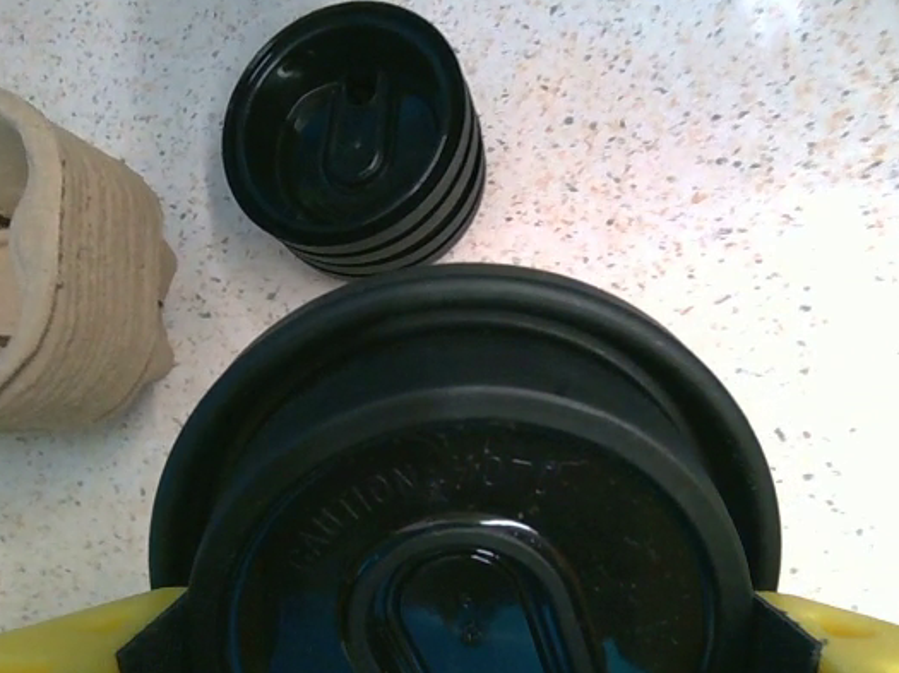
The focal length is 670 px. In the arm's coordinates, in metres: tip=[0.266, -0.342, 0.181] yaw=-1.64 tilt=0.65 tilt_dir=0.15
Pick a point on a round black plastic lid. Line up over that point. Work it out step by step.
Round black plastic lid: at (461, 536)
Spot straight below the gripper: (469, 625)
Offset right in the picture: about 0.002 m
Offset up in the picture: about 0.013 m
Picture right, in the arm's axes = (cos(yaw), sin(yaw)) = (cos(-1.64), sin(-1.64)) = (-0.069, -0.998)
Picture up, in the arm's axes = (-sin(yaw), cos(yaw)) = (0.998, -0.069)
Move = offset right * picture right + offset up * picture up = 0.002 * (-0.069, -0.998) + 0.013 * (0.998, -0.069) = (0.013, -0.003) m
New position = tip + move = (0.266, -0.342) + (0.013, -0.003) = (0.279, -0.345) m
Distance to move = sqrt(0.013^2 + (-0.003)^2) = 0.013 m
Lined up to begin with (within 0.02 m)? 0.013 < 0.02, so yes
